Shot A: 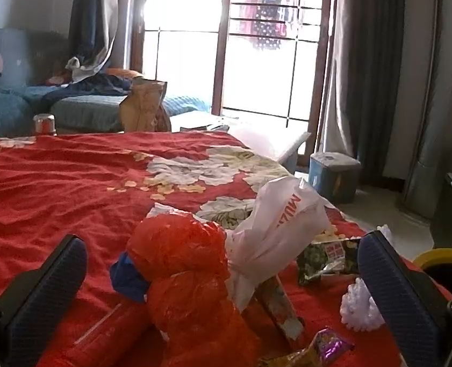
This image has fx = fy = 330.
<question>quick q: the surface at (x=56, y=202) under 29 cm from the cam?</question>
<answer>No</answer>
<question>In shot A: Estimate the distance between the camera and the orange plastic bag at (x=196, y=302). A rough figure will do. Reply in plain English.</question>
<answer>As far as I can tell, the orange plastic bag at (x=196, y=302) is 19 cm from the camera.</answer>
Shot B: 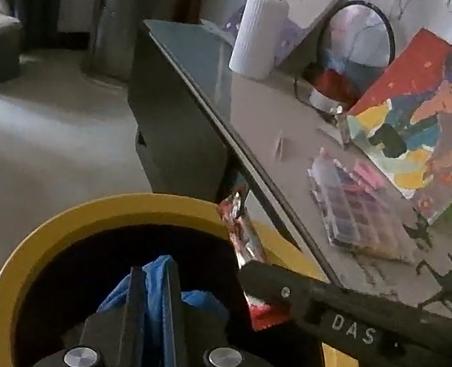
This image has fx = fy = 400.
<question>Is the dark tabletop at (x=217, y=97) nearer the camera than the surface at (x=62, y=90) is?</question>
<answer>Yes</answer>
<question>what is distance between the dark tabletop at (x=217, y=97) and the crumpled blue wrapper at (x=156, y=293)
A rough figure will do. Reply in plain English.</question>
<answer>The estimated distance from the crumpled blue wrapper at (x=156, y=293) to the dark tabletop at (x=217, y=97) is 69 cm.</answer>
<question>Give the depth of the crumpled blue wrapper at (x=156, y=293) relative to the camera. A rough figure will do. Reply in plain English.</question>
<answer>The range from the camera to the crumpled blue wrapper at (x=156, y=293) is 11 cm.</answer>
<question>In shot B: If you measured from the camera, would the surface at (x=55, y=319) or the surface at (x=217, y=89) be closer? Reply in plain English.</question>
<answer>Of the surface at (x=217, y=89) and the surface at (x=55, y=319), the one nearer the lens is the surface at (x=55, y=319).</answer>
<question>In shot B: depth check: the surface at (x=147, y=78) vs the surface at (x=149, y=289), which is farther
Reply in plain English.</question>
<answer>Depth comparison of the surface at (x=147, y=78) and the surface at (x=149, y=289): the farther is the surface at (x=147, y=78).</answer>
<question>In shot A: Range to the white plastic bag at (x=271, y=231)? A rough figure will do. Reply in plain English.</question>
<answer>The distance from the camera to the white plastic bag at (x=271, y=231) is 25 cm.</answer>
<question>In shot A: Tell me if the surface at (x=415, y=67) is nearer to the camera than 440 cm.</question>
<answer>Yes</answer>
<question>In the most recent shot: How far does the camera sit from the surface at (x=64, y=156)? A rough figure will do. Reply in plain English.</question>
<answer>The camera is separated from the surface at (x=64, y=156) by 117 cm.</answer>
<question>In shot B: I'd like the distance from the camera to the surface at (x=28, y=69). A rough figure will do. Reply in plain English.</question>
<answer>The camera depth at the surface at (x=28, y=69) is 156 cm.</answer>
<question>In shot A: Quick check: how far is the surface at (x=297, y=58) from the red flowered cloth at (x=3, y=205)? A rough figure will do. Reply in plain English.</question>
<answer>In the real scene, the surface at (x=297, y=58) and the red flowered cloth at (x=3, y=205) are separated by 233 cm, point to point.</answer>
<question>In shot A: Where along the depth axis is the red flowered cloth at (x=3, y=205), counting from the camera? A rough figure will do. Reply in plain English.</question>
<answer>As far as I can tell, the red flowered cloth at (x=3, y=205) is 40 cm from the camera.</answer>
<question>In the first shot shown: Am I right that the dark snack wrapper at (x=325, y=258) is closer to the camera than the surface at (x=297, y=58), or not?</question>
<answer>Yes</answer>
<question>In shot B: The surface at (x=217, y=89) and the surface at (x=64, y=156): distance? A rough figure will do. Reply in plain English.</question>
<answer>The Euclidean distance from the surface at (x=217, y=89) to the surface at (x=64, y=156) measures 62 cm.</answer>
